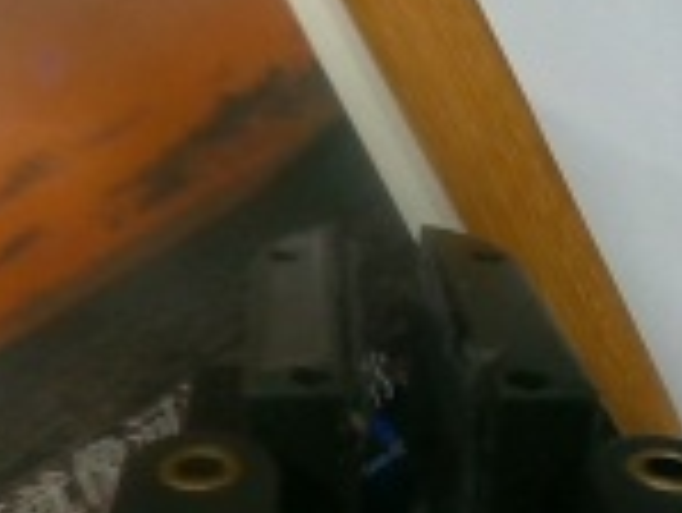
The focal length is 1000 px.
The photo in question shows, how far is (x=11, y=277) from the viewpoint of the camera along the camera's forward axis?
0.330 ft

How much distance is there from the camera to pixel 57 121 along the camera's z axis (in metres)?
0.102

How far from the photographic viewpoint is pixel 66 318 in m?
0.102

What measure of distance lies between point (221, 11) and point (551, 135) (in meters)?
0.108

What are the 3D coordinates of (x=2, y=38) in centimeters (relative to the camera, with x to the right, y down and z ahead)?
(-3.5, -2.2, 10.0)

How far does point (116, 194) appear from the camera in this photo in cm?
10.4

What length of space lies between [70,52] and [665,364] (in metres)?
0.115

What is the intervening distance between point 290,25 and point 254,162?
0.016 metres

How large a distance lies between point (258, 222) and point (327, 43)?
0.85 inches

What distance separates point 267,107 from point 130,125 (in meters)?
0.015

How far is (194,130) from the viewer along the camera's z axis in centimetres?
10.7

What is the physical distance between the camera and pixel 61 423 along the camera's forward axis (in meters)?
0.101

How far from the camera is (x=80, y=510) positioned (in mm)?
100

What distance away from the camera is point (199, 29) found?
107 mm

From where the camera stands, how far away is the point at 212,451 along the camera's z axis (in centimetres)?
6.9

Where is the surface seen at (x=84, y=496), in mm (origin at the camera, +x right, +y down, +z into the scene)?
(-26, 25, 100)

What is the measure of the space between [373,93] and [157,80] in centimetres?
2.5

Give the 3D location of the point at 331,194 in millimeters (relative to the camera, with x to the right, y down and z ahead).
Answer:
(-1, -7, 112)
